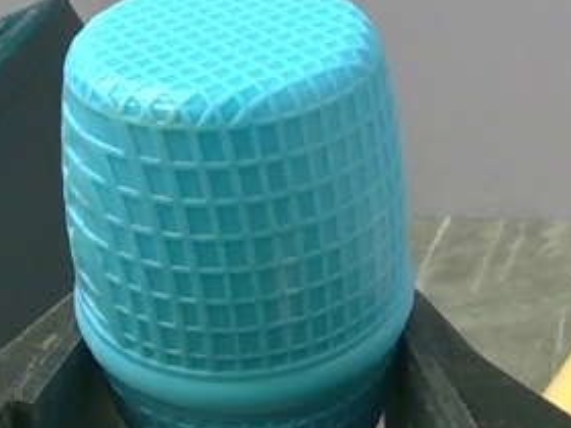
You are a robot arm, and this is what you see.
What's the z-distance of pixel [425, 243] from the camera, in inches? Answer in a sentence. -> Pixel [425, 243] appears at a camera distance of 28.8 in.
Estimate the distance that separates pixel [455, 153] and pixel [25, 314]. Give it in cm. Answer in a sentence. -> The estimated distance from pixel [25, 314] to pixel [455, 153] is 41.8 cm.
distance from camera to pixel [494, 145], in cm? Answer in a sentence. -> Seen from the camera, pixel [494, 145] lies at a depth of 70.5 cm.
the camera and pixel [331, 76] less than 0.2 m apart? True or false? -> true
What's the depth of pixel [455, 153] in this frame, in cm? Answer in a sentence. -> The estimated depth of pixel [455, 153] from the camera is 71.7 cm.
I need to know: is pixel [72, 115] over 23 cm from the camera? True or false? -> false
